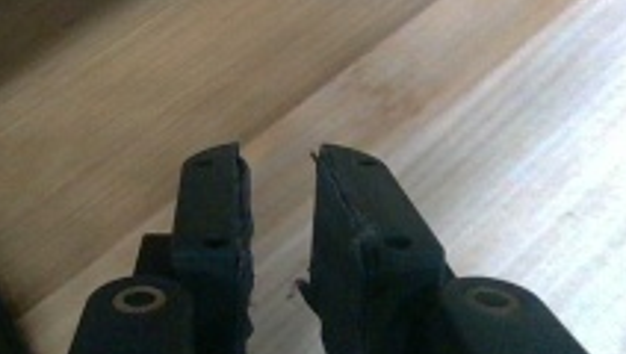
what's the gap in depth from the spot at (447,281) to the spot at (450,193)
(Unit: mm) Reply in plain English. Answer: Just about 73 millimetres.
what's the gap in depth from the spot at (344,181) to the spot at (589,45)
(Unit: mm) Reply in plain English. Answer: Just about 79 millimetres.
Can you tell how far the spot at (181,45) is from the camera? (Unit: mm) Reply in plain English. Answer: Approximately 165 millimetres.
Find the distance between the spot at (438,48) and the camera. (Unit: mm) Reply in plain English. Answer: Roughly 161 millimetres.
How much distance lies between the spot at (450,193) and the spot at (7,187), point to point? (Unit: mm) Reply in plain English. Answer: approx 103 millimetres
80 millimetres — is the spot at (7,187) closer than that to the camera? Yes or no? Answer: no
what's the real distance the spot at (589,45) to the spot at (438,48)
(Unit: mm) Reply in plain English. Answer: Somewhere around 39 millimetres.
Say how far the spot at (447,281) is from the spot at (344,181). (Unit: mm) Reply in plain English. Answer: Around 21 millimetres.
